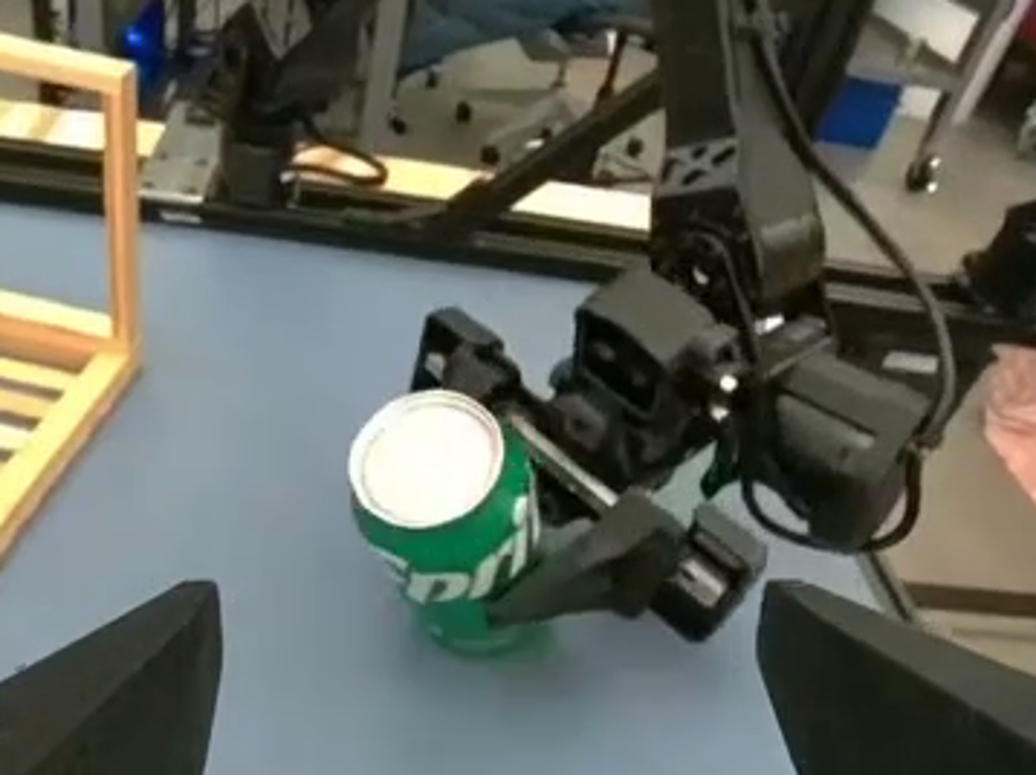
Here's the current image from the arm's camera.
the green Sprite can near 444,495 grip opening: 6.5 cm
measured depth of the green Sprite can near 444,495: 33.2 cm
